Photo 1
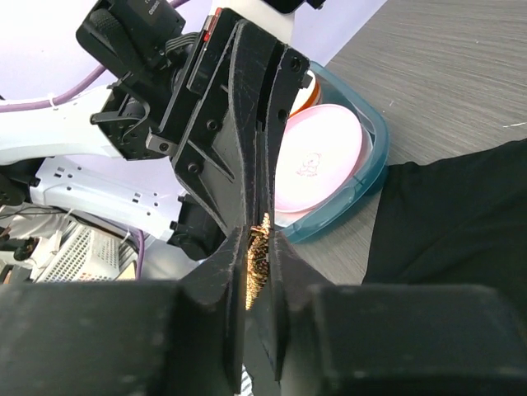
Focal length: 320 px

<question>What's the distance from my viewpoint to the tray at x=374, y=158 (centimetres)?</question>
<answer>39.6</answer>
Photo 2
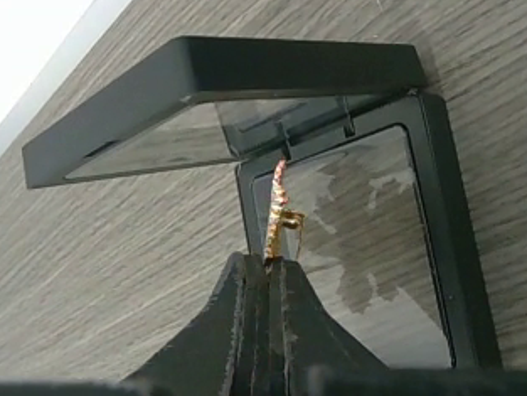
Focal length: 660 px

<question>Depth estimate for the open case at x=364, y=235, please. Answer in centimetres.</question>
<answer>16.8</answer>
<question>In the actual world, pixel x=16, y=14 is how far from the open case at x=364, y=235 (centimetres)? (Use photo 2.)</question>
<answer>20.4</answer>
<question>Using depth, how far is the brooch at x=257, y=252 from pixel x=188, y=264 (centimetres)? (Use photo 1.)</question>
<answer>57.4</answer>
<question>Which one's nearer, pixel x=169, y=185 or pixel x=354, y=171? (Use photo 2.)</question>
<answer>pixel x=354, y=171</answer>
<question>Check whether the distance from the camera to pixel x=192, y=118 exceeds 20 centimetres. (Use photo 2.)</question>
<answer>no</answer>
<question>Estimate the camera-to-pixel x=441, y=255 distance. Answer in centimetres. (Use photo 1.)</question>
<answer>35.2</answer>
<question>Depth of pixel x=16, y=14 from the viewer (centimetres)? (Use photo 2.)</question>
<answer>29.2</answer>
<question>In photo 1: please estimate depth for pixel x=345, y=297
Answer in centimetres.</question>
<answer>3.4</answer>
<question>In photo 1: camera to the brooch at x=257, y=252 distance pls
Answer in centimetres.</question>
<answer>14.8</answer>
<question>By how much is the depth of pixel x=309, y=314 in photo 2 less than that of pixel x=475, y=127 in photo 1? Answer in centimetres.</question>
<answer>30.9</answer>
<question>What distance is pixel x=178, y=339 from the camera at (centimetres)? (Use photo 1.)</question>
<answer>4.2</answer>
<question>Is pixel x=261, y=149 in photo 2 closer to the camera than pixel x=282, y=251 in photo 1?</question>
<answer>no</answer>
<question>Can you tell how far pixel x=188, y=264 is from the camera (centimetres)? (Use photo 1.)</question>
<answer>68.7</answer>
